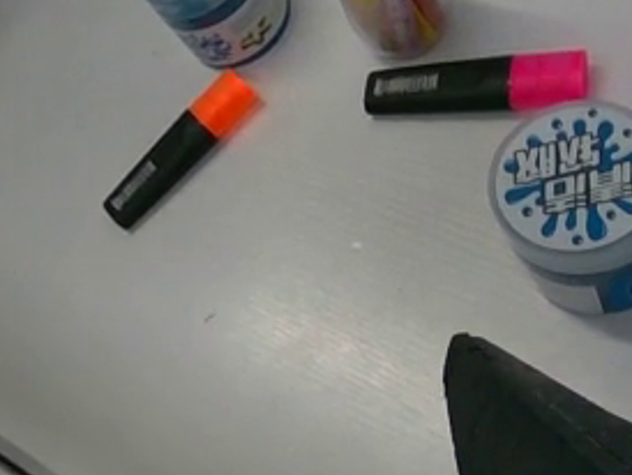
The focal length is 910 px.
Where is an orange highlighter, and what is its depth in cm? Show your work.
Location: (231, 100)
Edge pixels: (111, 217), (245, 84)
Span in pixels = √((245 − 111)² + (217 − 84)²) = 189 px
Actual span ≈ 10.4 cm
Depth = focal length × actual span ÷ span in pixels = 910 × 10.4 ÷ 189 = 50.1 cm
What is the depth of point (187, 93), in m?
0.526
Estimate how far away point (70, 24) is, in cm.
59.7
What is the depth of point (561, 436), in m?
0.098
